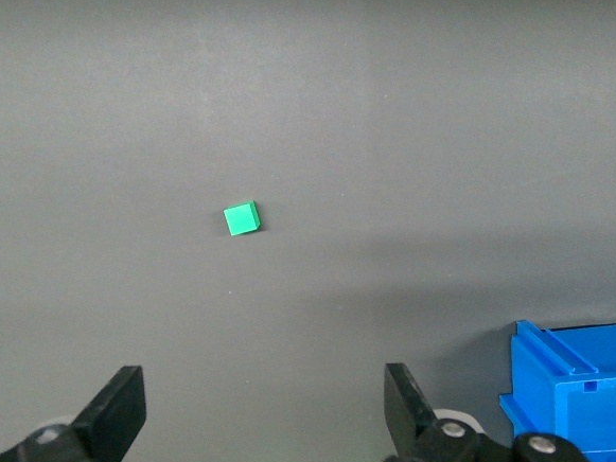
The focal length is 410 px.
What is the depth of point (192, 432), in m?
0.648
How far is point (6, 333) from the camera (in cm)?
62.7
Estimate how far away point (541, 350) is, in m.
0.510
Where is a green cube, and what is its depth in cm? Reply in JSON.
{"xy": [242, 219], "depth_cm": 53.3}
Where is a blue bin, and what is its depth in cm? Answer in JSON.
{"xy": [569, 391], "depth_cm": 44.5}
